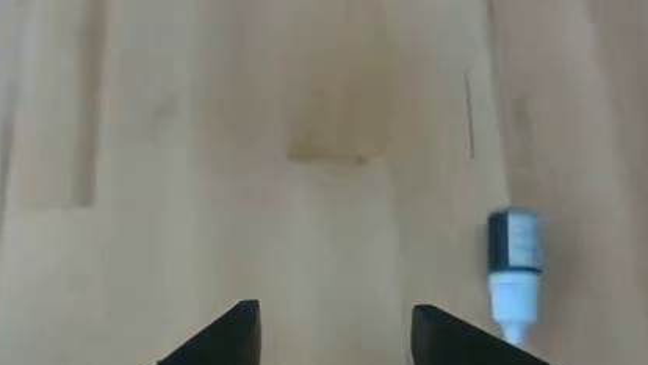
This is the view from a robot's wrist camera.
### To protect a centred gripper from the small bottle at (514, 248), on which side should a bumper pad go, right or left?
right

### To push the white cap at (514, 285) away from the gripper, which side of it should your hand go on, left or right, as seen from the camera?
left

